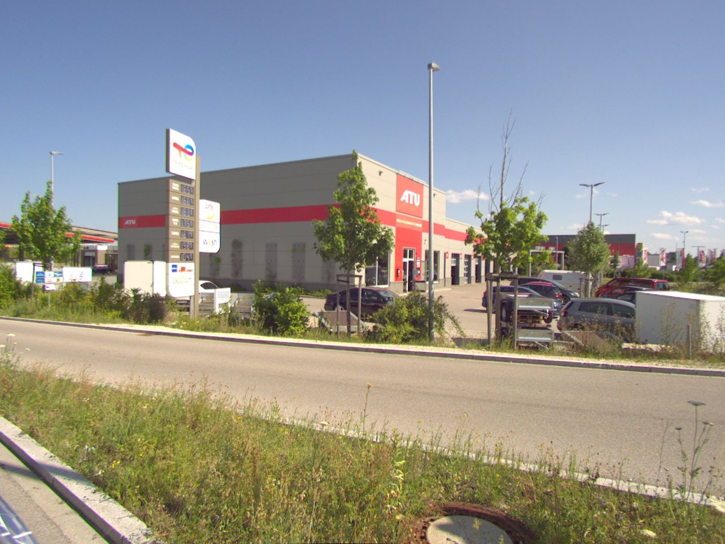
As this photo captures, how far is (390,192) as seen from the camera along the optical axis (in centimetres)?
3301

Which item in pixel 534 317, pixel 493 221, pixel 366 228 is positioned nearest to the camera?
pixel 493 221

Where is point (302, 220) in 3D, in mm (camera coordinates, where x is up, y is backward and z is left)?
(3398, -30645, 4130)

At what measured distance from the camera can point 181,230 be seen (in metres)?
15.0

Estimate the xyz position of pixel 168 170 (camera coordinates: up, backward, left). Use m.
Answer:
(3.18, -14.34, 6.26)

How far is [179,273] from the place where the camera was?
14.9 m

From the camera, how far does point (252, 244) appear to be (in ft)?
107

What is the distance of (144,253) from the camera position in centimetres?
3851

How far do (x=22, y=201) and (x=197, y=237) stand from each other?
31.1ft

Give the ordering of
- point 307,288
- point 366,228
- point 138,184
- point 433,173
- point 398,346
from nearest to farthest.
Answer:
point 398,346, point 433,173, point 366,228, point 307,288, point 138,184

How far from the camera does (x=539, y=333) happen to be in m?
14.1

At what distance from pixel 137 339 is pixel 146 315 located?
4.57 m

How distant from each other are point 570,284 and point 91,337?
38.7 m

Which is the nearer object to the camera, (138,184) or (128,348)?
(128,348)

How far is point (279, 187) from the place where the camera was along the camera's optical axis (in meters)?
31.5

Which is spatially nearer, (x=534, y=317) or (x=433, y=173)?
(x=433, y=173)

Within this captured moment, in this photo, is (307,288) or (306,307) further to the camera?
(307,288)

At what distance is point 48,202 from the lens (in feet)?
64.7

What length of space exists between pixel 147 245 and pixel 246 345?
107 feet

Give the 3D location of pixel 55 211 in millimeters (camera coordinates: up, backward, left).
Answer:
(2644, -19917, 13913)

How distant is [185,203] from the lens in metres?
15.2

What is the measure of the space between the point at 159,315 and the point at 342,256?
25.0 feet

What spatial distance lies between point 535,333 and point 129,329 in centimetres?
1201
